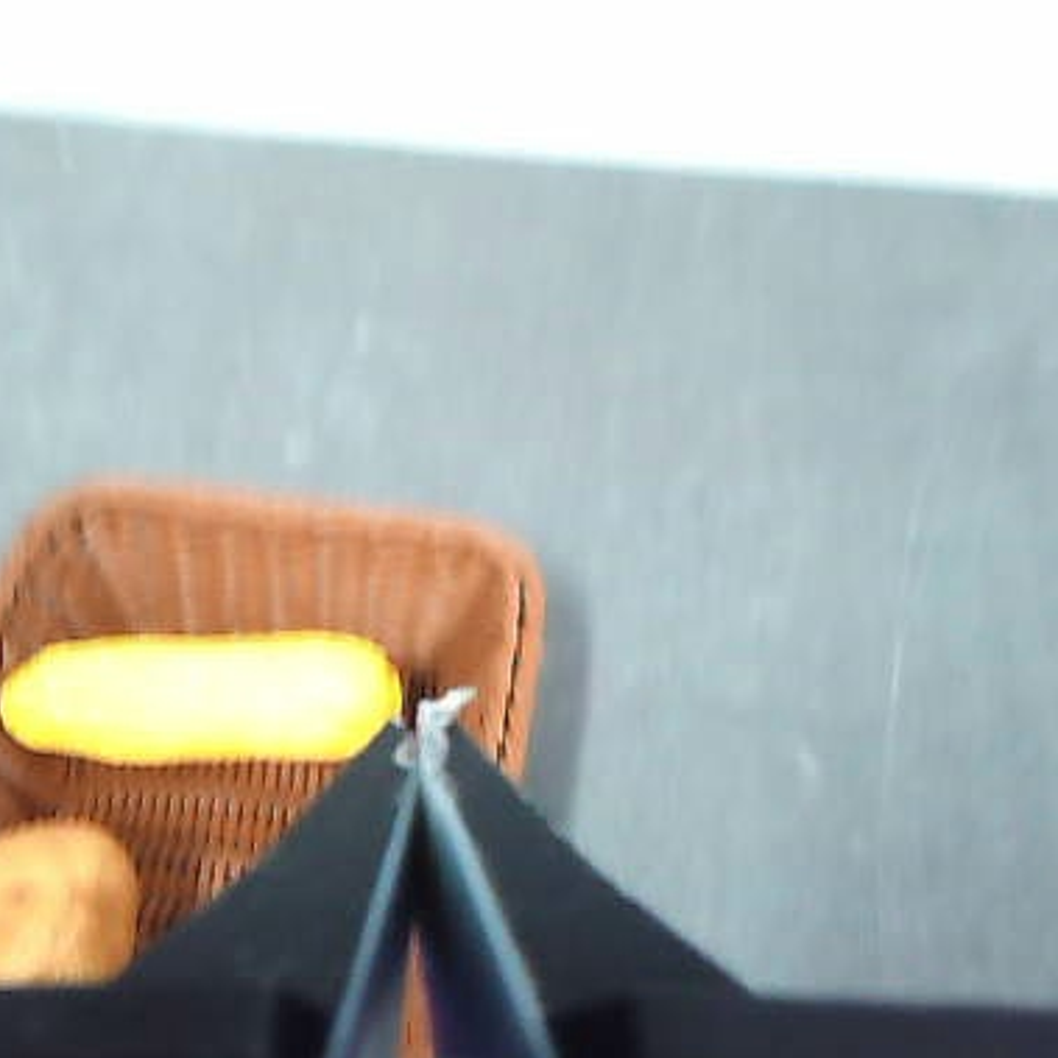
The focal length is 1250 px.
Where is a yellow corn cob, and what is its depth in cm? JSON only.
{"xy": [196, 696], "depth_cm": 41.9}
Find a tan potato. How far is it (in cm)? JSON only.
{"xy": [18, 905], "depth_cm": 35.1}
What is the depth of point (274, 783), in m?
0.45
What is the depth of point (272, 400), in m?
0.60
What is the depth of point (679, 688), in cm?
48.9
